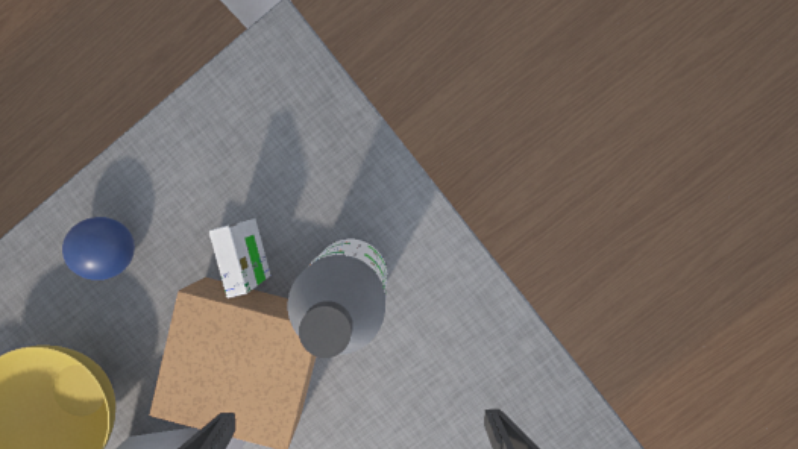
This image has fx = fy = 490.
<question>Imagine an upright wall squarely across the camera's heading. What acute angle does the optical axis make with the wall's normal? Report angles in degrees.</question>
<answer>85</answer>
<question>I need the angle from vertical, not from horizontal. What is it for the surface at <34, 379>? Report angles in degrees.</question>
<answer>43</answer>
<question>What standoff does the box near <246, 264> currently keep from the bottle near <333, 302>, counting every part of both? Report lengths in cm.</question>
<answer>4</answer>
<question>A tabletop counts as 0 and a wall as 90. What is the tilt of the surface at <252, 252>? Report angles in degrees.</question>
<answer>90</answer>
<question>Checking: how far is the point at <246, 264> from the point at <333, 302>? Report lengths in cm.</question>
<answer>15</answer>
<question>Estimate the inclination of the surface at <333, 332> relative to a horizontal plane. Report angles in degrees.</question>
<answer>0</answer>
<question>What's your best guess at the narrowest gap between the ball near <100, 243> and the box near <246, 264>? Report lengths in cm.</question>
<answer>9</answer>
